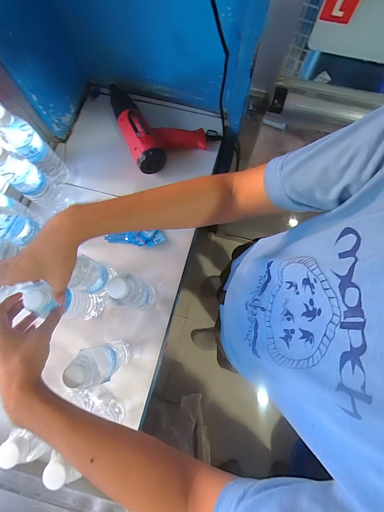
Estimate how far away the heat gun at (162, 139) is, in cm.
64.3
